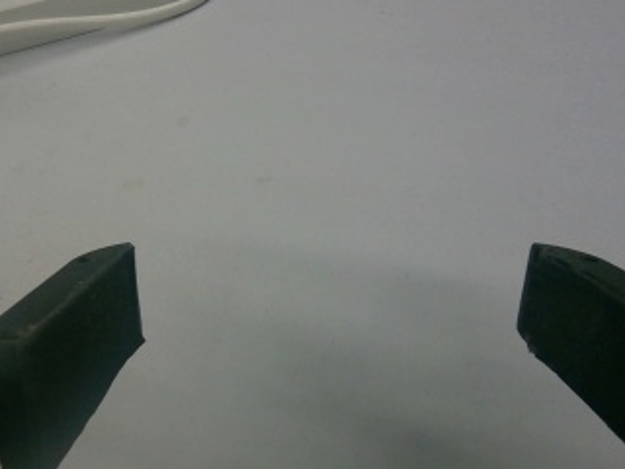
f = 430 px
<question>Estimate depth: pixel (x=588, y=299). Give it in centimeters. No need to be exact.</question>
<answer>approx. 8 cm</answer>
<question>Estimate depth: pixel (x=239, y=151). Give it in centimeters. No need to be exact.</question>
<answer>approx. 20 cm</answer>
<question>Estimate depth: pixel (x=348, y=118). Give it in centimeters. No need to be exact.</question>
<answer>approx. 21 cm</answer>
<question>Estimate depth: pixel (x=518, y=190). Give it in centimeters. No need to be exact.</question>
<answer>approx. 18 cm</answer>
